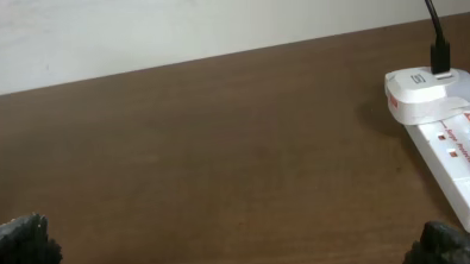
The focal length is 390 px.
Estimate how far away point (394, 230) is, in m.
0.285
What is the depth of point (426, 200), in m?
0.303
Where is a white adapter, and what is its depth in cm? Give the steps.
Pixel: (427, 96)
Edges: (430, 69), (430, 121)
Size in the image = 121 - 69 = 52 px
True size ≈ 4.7 cm
Depth = focal length × true size / size in the image = 390 × 4.7 / 52 = 35.2 cm
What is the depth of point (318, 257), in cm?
27.8
